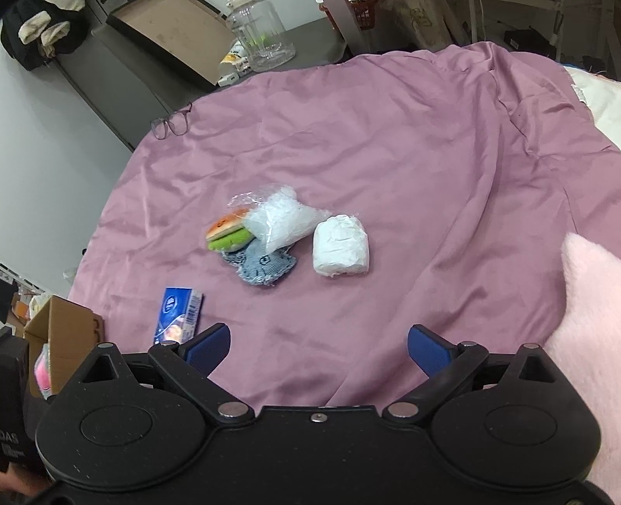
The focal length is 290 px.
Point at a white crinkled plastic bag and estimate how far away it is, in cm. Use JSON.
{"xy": [339, 241], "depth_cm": 21.8}
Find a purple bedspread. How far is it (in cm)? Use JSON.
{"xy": [466, 160], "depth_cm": 25.1}
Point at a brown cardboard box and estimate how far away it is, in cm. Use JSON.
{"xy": [76, 333], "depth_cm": 27.3}
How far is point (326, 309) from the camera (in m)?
0.224
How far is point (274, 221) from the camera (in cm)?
23.4
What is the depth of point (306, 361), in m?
0.209
